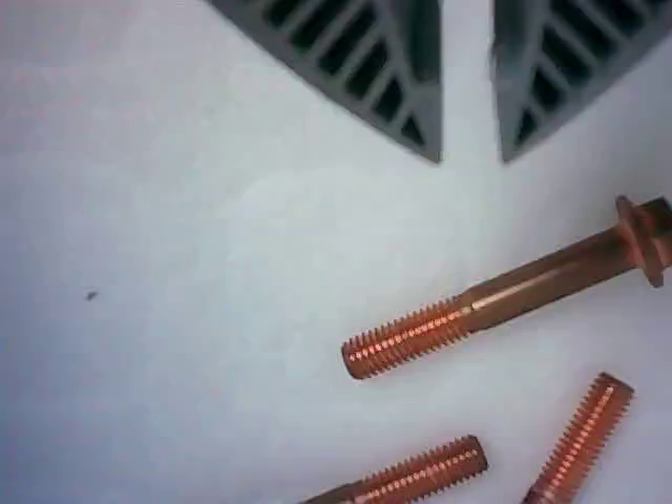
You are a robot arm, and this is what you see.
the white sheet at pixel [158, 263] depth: 23.2 centimetres.
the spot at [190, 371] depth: 22.8 centimetres.
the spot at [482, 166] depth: 23.1 centimetres.
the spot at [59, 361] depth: 23.4 centimetres.
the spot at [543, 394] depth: 22.8 centimetres.
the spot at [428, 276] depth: 22.8 centimetres.
